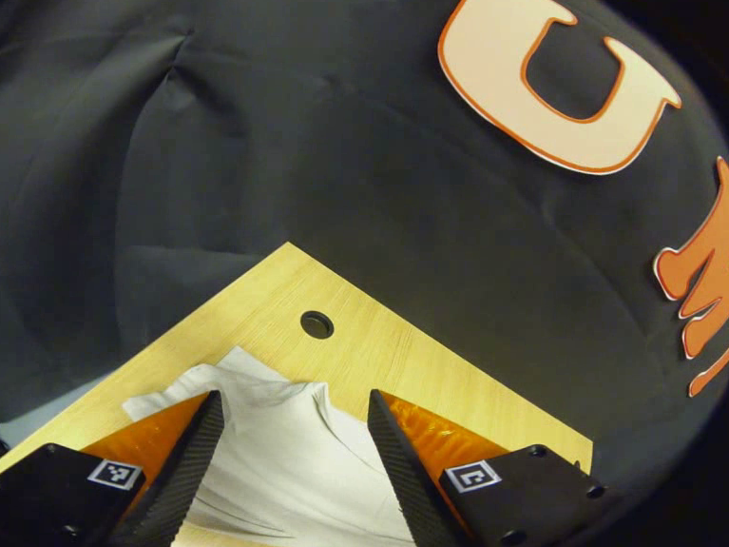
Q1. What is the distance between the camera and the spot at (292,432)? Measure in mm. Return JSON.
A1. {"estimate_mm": 317}

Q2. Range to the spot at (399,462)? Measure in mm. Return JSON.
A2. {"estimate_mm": 96}

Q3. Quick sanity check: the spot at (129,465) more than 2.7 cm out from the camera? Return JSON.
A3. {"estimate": true}

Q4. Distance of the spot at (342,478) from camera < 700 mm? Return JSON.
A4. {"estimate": true}

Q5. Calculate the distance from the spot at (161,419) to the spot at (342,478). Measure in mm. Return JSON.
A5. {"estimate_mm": 309}

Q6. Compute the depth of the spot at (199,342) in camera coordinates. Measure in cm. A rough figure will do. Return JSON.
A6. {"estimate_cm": 34}

